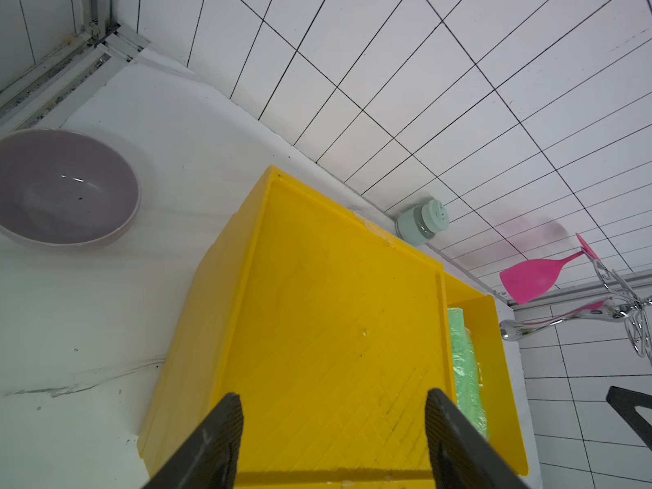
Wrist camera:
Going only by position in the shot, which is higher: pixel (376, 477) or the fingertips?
The fingertips
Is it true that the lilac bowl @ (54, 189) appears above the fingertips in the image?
Yes
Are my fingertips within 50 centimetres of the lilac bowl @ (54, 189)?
Yes
